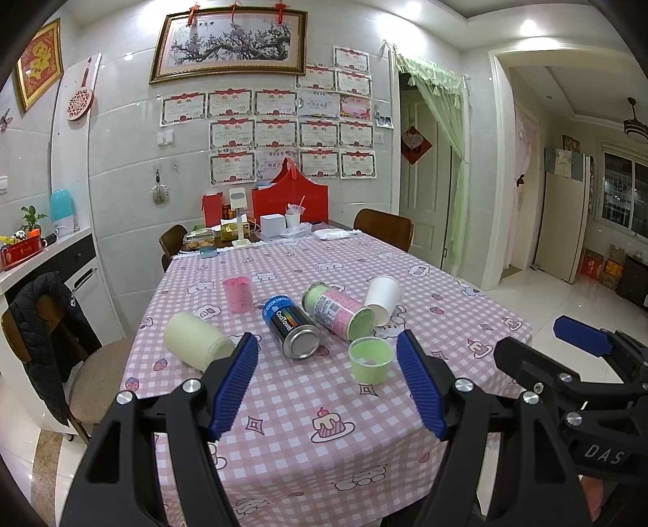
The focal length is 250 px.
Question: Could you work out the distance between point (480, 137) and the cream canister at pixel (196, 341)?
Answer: The Euclidean distance from point (480, 137) to the cream canister at pixel (196, 341) measures 101.2 in.

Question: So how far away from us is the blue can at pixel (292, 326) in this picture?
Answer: Along the camera's viewing axis, the blue can at pixel (292, 326) is 14.1 in out.

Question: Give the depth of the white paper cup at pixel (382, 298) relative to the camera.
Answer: The estimated depth of the white paper cup at pixel (382, 298) from the camera is 17.7 in.

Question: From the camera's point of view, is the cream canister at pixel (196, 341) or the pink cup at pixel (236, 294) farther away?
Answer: Depth comparison of the pink cup at pixel (236, 294) and the cream canister at pixel (196, 341): the farther is the pink cup.

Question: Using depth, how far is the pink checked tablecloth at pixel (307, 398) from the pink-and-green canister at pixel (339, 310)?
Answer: The vector from the pink checked tablecloth at pixel (307, 398) to the pink-and-green canister at pixel (339, 310) has a length of 6.0 in.

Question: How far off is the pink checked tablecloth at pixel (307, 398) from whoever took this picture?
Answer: The range from the camera to the pink checked tablecloth at pixel (307, 398) is 11.9 in.

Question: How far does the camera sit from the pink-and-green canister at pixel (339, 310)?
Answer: In camera coordinates, the pink-and-green canister at pixel (339, 310) has a depth of 15.9 in.

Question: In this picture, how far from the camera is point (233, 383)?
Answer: Relative to the camera, point (233, 383) sits at a depth of 3.3 in.

